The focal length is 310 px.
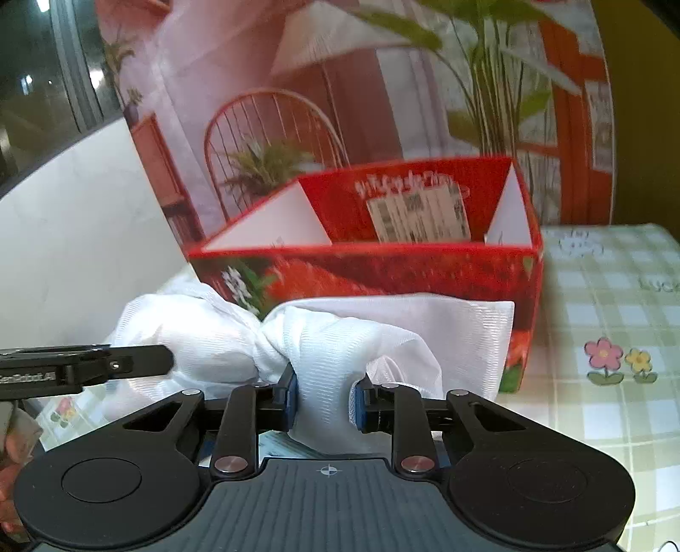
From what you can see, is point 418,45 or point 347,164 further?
point 347,164

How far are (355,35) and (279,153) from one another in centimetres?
30.7

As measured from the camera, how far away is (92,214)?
91.7 centimetres

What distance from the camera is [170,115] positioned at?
696mm

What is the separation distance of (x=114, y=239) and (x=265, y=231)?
0.952 metres

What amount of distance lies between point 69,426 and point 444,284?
0.494m

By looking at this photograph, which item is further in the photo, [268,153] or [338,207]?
[268,153]

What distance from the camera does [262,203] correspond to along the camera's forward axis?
387 millimetres

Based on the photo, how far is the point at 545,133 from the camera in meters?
0.357

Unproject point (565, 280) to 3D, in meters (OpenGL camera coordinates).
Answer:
(0.274, 0.018, -0.285)

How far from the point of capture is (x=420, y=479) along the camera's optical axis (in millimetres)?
51

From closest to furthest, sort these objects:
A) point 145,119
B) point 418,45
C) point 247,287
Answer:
point 247,287
point 418,45
point 145,119

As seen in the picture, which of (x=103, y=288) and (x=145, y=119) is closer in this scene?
(x=145, y=119)

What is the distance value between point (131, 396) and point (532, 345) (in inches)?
12.21

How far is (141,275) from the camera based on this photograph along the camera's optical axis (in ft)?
3.592

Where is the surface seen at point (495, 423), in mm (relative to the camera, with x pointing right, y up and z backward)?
(45, -33, -70)

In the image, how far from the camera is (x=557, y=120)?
0.333m

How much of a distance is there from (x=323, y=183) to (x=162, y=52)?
66.2cm

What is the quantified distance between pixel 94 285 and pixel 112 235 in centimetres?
20.5

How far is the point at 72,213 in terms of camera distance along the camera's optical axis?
2.842 ft

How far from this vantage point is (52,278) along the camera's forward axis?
2.862ft

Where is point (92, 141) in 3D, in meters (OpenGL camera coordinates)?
(-0.858, 0.572, -0.830)

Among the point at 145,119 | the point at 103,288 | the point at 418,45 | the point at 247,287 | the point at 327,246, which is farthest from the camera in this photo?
the point at 103,288
